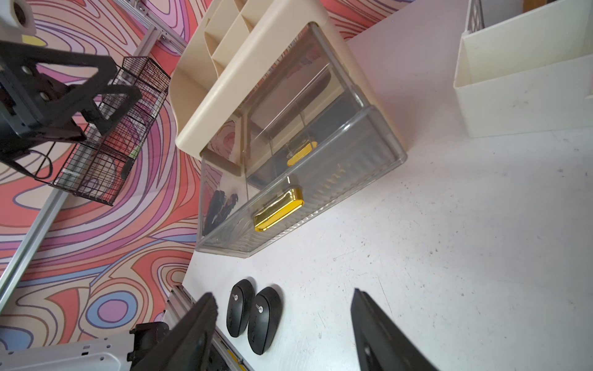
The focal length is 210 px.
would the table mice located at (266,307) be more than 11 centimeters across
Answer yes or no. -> No.
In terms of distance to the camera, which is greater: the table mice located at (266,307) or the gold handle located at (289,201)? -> table mice
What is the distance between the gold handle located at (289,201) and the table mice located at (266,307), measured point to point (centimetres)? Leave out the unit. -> 27.6
